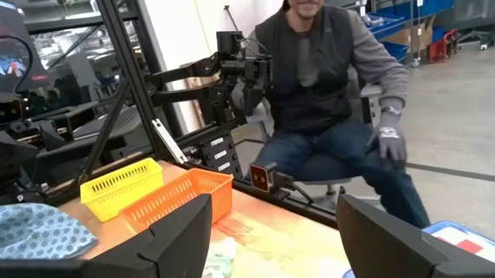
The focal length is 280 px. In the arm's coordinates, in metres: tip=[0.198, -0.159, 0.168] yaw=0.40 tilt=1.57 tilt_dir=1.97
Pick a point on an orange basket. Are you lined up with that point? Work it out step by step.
Orange basket: pixel (198, 182)
Spot straight below the gripper: below the picture
Gap right in the picture ≈ -0.138 m
Gap up in the picture ≈ 0.373 m
Picture right, in the arm's axes = (cos(yaw), sin(yaw)) = (cos(0.40), sin(0.40)) = (0.921, 0.389)
Picture up, in the arm's axes = (-sin(yaw), cos(yaw)) = (-0.389, 0.921)
Move = gap right × picture right + gap up × picture up = -0.138 × (0.921, 0.389) + 0.373 × (-0.389, 0.921) = (-0.272, 0.290) m
Target = tip + move = (0.198, -0.159) + (-0.272, 0.290) = (-0.074, 0.131) m
Length of the move = √((-0.272)² + 0.290²) = 0.398 m
Lined up (within 0.02 m)? 0.398 ≥ 0.02, so no
